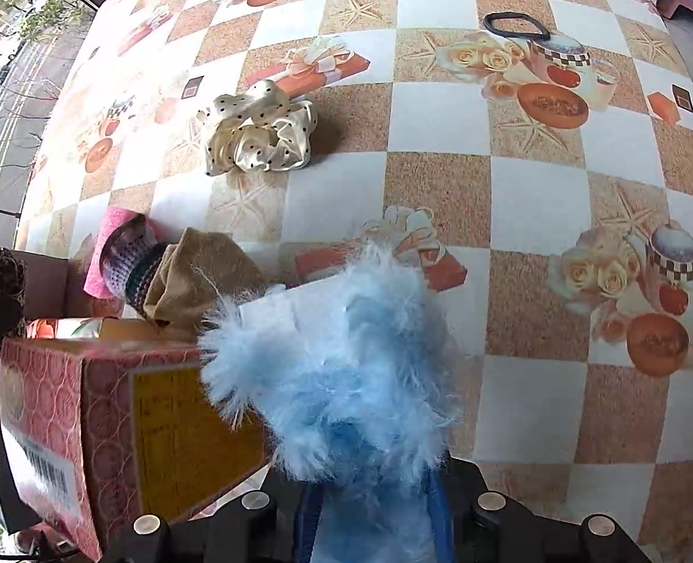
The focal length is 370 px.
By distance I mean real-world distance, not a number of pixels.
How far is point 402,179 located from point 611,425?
20.3 cm

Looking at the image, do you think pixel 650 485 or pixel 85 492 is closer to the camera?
pixel 85 492

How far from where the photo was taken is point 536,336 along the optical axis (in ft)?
0.621

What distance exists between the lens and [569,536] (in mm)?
53

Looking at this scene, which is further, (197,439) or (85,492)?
(197,439)

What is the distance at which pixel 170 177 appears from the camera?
0.907 ft

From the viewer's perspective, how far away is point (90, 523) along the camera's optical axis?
77mm

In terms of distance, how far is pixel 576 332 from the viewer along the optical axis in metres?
0.183

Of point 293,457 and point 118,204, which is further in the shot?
point 118,204

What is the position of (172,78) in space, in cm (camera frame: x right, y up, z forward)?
(-17.8, 21.2, 30.1)

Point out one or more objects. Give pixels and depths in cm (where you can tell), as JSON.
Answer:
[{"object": "fluffy light-blue scrunchie", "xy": [347, 383], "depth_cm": 8.3}, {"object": "cream polka-dot scrunchie", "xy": [257, 129], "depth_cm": 23.1}, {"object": "black hair tie", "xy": [515, 25]}]

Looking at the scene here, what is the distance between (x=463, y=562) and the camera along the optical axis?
53 mm

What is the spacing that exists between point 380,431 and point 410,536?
34 millimetres

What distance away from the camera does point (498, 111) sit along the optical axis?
0.215 meters

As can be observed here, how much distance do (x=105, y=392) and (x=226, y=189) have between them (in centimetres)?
19.2

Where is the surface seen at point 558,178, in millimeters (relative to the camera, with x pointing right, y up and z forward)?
(131, 70, 198)

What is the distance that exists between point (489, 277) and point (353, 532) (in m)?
0.161

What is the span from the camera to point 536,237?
0.197m
